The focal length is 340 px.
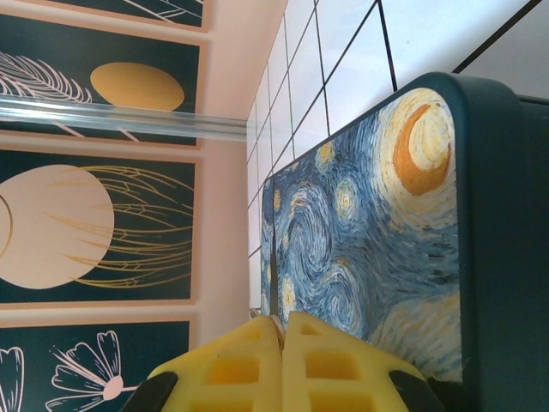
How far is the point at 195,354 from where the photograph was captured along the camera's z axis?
70 millimetres

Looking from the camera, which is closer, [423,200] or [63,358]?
[423,200]

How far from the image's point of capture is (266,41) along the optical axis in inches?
22.07

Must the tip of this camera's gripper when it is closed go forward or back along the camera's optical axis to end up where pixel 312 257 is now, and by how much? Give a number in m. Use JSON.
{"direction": "forward", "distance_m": 0.048}

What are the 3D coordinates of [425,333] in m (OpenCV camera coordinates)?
(0.032, 0.026, 0.071)

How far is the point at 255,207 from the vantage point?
635 millimetres

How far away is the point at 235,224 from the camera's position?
763 mm

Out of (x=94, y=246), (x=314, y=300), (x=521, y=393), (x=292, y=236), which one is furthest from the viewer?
(x=94, y=246)

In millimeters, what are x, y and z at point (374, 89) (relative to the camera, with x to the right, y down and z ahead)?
(71, -85, 239)

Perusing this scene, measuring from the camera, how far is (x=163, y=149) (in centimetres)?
77.7

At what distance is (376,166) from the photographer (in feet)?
0.31

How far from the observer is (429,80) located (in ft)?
0.24

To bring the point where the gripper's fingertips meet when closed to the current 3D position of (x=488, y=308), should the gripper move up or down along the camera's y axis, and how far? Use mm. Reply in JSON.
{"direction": "up", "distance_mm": 17}

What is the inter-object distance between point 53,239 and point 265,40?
21.82 inches

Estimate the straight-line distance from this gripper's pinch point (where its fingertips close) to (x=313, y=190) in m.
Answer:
0.07

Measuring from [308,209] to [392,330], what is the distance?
0.240ft

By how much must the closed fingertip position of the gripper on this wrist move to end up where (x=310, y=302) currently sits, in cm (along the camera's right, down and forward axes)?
(1.3, 0.4, 4.8)

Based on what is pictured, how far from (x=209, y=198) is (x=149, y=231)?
14.7cm

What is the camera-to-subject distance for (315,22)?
1.176 ft

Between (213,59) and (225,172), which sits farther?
(225,172)

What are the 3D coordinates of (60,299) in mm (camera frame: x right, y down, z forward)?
(-408, 171, 641)

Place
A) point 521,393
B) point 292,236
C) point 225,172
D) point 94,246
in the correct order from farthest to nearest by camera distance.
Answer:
point 225,172 > point 94,246 > point 292,236 > point 521,393

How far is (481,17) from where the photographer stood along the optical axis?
15.2 centimetres

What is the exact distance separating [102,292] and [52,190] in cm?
23.5

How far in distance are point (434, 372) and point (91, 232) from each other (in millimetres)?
744

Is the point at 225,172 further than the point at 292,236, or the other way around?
the point at 225,172

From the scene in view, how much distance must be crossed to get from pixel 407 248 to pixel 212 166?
29.30 inches
